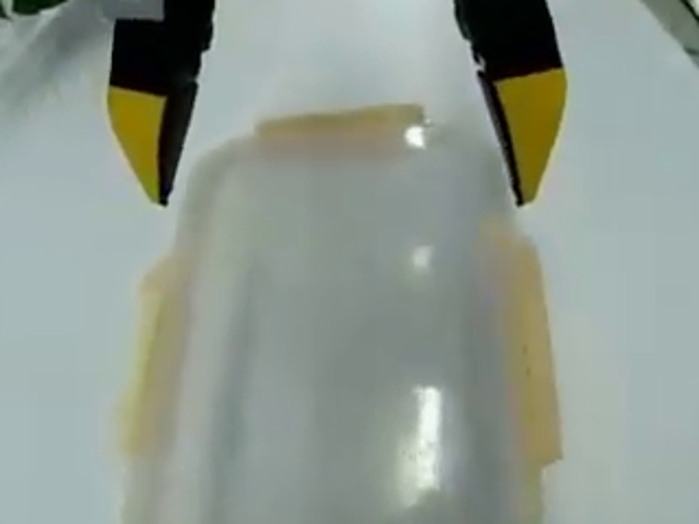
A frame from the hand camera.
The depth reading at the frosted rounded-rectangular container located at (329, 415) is 17.9 cm.
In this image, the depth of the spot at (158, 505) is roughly 16.6 cm.
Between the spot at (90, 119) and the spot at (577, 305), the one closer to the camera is the spot at (577, 305).
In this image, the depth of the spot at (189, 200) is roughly 25.8 cm.
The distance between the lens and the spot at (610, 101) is 26.2 cm.
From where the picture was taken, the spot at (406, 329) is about 19.5 cm away.
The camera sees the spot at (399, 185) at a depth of 23.9 cm.
